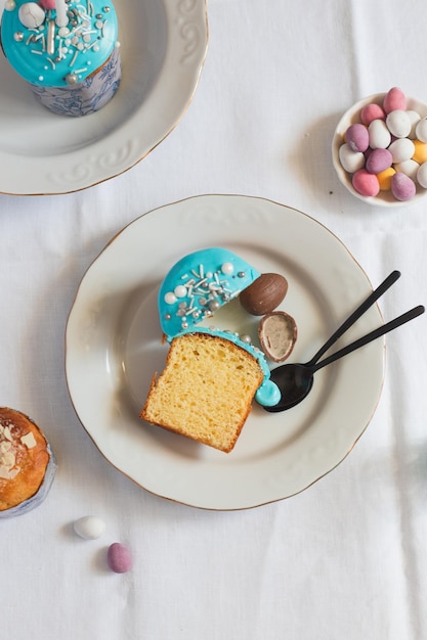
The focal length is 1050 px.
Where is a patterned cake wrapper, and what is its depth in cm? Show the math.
Pixel: (83, 91)
Edges: (46, 107), (121, 74)
Size in pixels = √((121 - 46)² + (107 - 74)²) = 82 px
Real size ≈ 5.8 cm
Depth = focal length · real size / size in pixels = 1050 · 5.8 / 82 = 74.3 cm
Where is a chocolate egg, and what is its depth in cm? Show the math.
Pixel: (264, 293)
Edges: (244, 308), (285, 278)
Size in pixels = √((285 - 244)² + (308 - 278)²) = 51 px
Real size ≈ 3.7 cm
Depth = focal length · real size / size in pixels = 1050 · 3.7 / 51 = 76.2 cm
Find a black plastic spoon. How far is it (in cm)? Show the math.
Pixel: (305, 373)
Edges: (264, 408), (399, 275)
Size in pixels = √((399 - 264)² + (408 - 275)²) = 190 px
Real size ≈ 13.9 cm
Depth = focal length · real size / size in pixels = 1050 · 13.9 / 190 = 76.8 cm
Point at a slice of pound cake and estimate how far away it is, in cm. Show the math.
Pixel: (205, 390)
Edges: (175, 431), (237, 345)
Size in pixels = √((237 - 175)² + (431 - 345)²) = 106 px
Real size ≈ 7.6 cm
Depth = focal length · real size / size in pixels = 1050 · 7.6 / 106 = 75.3 cm
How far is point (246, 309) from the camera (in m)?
0.766
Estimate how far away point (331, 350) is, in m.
0.771
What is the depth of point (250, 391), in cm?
74.9
